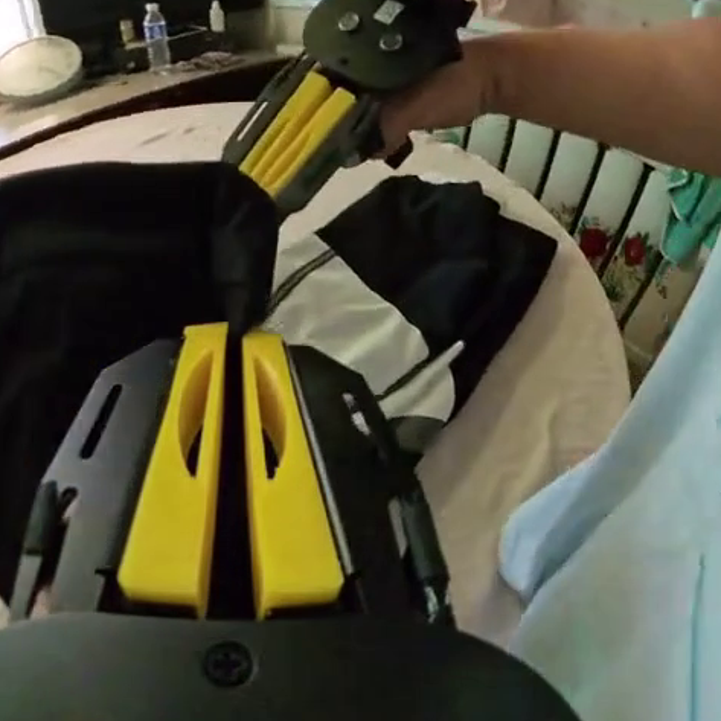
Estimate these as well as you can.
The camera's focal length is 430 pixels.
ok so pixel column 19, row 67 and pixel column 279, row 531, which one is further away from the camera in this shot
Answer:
Pixel column 19, row 67.
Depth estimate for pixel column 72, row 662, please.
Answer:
39mm.
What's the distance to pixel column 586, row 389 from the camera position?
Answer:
536mm.
